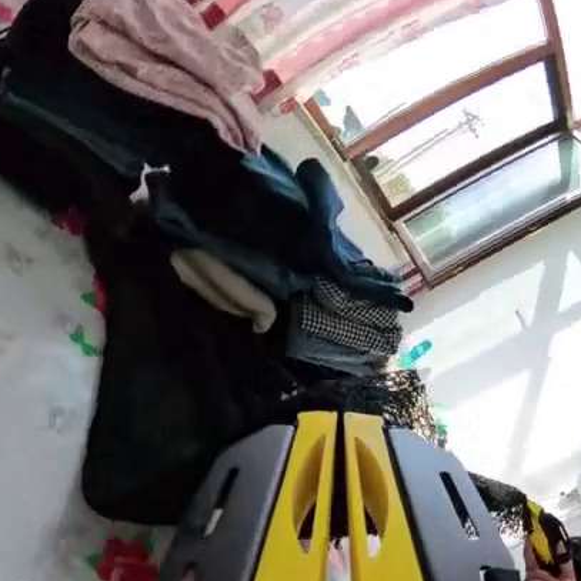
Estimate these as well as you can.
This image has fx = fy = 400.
Operator: Please tell me whether the surface at <353, 331> or the surface at <563, 310> is farther from the camera.
Robot: the surface at <563, 310>
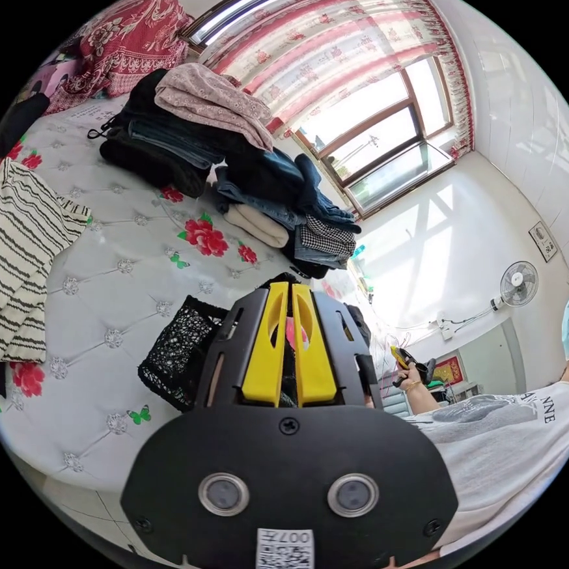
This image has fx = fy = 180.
Operator: Please tell me whether the surface at <321, 232> or the surface at <337, 176> is farther from the camera.
Robot: the surface at <337, 176>
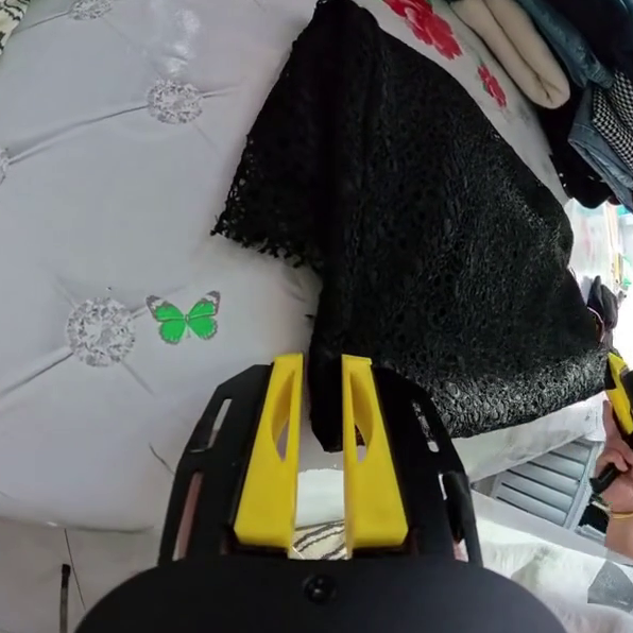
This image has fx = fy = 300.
Operator: Please tell me whether the surface at <517, 475> or the surface at <238, 118> is farther from the camera.
Robot: the surface at <517, 475>
